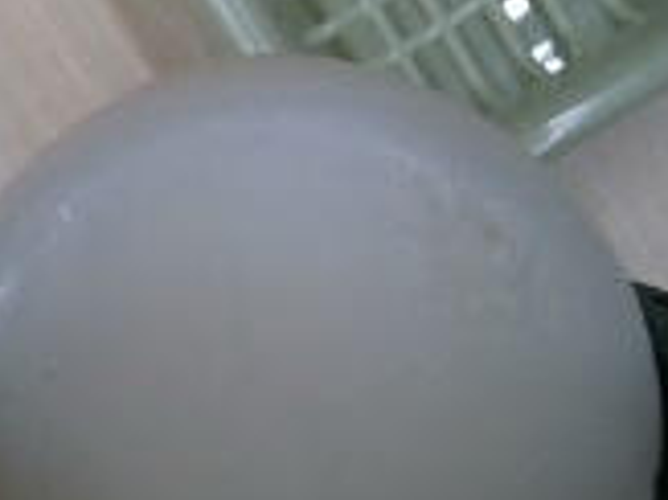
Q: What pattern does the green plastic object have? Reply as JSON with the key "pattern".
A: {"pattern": "grid"}
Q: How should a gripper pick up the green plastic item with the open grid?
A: Grip it gently by its solid rim rather than by the thin bars of the grid.
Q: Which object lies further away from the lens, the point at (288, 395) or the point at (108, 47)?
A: point at (108, 47)
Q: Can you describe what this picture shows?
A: A blurry close-up of a smooth, rounded greyish-white object in front of a green plastic basket with a grid, on a pale wood-like surface, with something dark at the right edge.
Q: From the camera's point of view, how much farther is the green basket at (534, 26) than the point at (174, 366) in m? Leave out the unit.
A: 0.093
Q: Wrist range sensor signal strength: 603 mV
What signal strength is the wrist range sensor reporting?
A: The wrist range sensor is reporting a signal strength of 603 mV.
